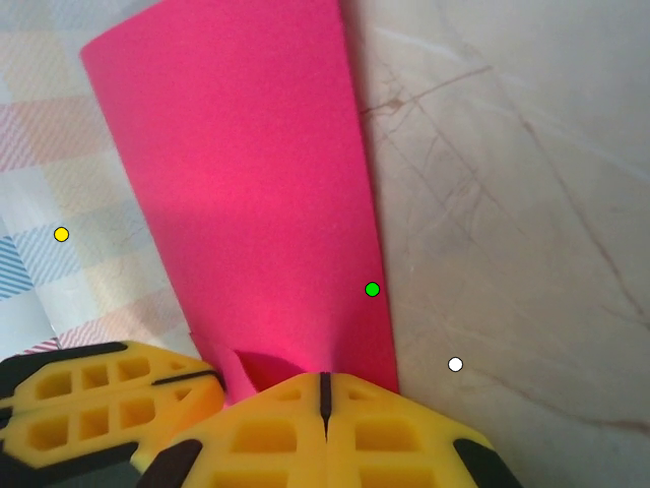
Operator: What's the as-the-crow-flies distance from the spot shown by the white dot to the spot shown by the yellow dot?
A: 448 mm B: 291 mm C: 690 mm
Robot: B
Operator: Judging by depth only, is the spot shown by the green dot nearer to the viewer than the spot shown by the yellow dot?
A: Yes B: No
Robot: A
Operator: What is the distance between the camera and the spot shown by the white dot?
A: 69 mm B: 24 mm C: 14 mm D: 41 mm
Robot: A
